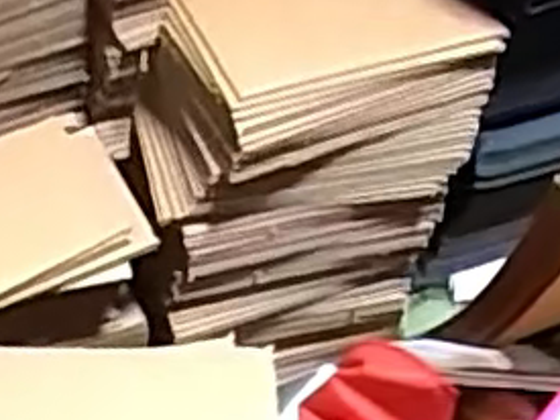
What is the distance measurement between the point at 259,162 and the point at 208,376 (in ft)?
0.373

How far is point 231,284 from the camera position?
2.022ft

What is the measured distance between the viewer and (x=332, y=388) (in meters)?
0.647

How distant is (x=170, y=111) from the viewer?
597 mm

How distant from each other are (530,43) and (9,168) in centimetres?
26.6

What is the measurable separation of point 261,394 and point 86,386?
88 millimetres

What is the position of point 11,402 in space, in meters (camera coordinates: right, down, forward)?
(-0.133, 0.095, 0.575)

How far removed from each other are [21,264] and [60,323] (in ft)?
0.141

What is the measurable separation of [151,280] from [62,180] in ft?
0.225

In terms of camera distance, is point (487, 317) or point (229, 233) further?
point (487, 317)

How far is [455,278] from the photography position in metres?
0.752

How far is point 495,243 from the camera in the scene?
0.709 m

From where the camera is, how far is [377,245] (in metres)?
0.634

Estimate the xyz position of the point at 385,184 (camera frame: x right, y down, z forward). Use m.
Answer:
(0.051, -0.012, 0.598)

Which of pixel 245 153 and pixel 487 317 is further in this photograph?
pixel 487 317

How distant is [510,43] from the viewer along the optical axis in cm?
60.2

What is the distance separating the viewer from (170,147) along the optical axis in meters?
0.592

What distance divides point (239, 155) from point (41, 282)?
11.2cm

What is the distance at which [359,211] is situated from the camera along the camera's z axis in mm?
607

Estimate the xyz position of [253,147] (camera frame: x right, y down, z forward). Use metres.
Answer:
(-0.012, -0.028, 0.544)
